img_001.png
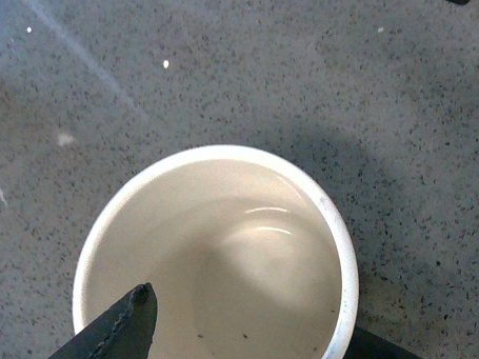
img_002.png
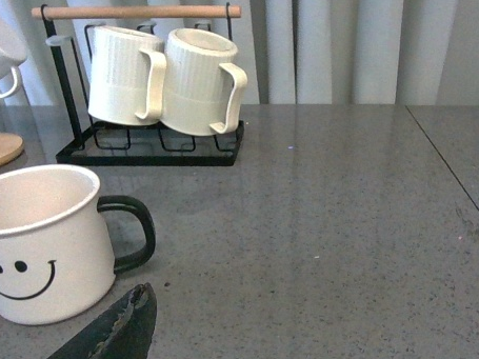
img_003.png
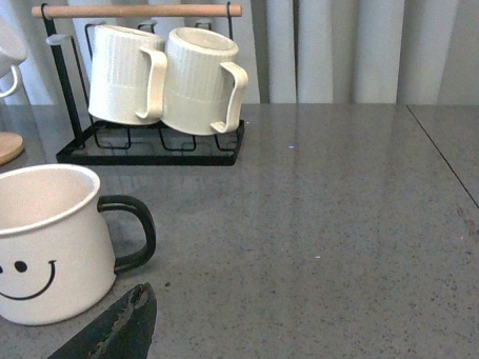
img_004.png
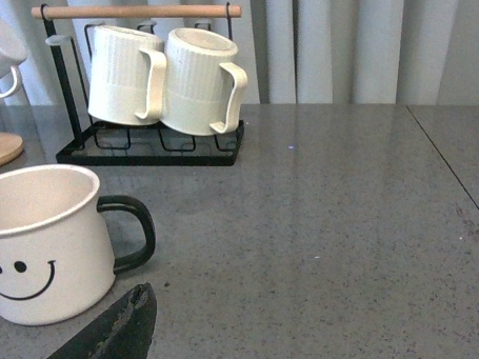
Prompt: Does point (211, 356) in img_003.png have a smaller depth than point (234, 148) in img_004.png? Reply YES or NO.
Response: YES

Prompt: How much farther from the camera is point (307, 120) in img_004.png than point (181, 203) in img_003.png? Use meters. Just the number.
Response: 0.21

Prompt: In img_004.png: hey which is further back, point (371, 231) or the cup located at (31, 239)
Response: point (371, 231)

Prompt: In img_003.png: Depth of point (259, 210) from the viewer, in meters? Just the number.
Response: 0.42

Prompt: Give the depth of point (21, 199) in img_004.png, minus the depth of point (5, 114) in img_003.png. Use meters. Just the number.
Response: -0.41

